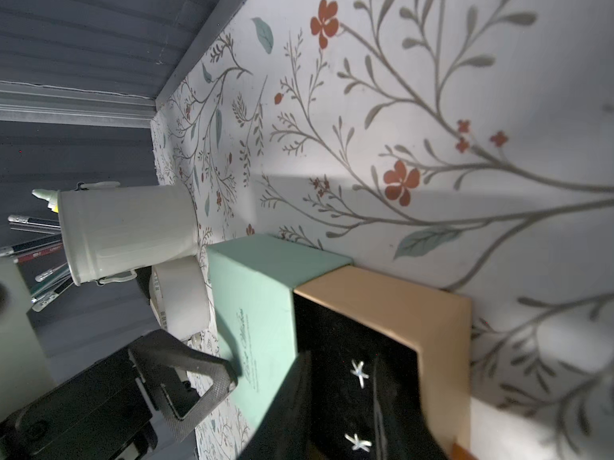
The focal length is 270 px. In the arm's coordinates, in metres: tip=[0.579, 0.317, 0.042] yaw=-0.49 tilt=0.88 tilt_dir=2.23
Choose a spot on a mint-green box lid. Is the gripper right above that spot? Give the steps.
Mint-green box lid: pixel (259, 266)
Going straight down, the gripper lands at: (392, 341)
Error right in the image ≈ -0.051 m
Error up in the image ≈ 0.025 m
Image right, in the arm's axes = (cos(yaw), sin(yaw)) = (cos(-0.49), sin(-0.49)) = (0.882, -0.471)
Image up, in the arm's axes = (-sin(yaw), cos(yaw)) = (0.471, 0.882)
Move = error right × image right + error up × image up = -0.051 × (0.882, -0.471) + 0.025 × (0.471, 0.882) = (-0.033, 0.046) m
Goal = tip + move = (0.579, 0.317) + (-0.033, 0.046) = (0.546, 0.363) m
Distance to move = √((-0.033)² + 0.046²) = 0.057 m
Lined up (within 0.02 m)? 0.057 ≥ 0.02, so no
